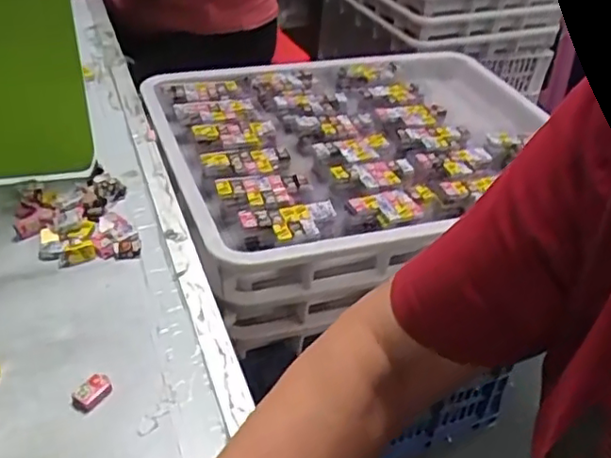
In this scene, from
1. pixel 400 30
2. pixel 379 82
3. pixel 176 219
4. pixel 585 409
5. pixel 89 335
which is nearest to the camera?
pixel 585 409

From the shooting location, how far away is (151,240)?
2.033 feet

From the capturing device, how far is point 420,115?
102.0 centimetres

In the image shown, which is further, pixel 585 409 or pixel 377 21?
pixel 377 21

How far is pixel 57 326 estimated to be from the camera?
1.681 feet

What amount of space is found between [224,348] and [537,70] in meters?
1.783

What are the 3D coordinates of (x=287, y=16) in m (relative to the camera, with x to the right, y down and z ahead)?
(-0.070, -0.804, 2.327)

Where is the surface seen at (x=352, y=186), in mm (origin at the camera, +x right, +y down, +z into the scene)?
(63, -58, 828)

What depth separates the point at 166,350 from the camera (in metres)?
0.504

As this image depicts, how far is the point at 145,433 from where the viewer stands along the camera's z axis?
43.8 cm

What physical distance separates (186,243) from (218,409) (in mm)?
205

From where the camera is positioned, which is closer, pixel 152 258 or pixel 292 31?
pixel 152 258

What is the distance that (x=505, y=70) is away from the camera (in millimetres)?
1910

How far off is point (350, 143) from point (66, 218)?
450mm

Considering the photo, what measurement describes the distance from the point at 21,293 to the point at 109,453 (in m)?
0.193

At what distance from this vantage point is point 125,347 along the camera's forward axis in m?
0.501

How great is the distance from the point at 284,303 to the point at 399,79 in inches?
22.61

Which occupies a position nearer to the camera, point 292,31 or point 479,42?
point 479,42

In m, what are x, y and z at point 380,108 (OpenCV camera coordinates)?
(0.126, -0.203, 1.038)

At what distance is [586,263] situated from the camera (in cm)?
26.4

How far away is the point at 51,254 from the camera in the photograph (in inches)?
22.85

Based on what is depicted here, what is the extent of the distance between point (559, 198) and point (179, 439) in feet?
0.997

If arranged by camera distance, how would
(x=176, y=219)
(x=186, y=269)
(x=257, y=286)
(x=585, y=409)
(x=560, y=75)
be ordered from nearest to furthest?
(x=585, y=409)
(x=186, y=269)
(x=176, y=219)
(x=257, y=286)
(x=560, y=75)
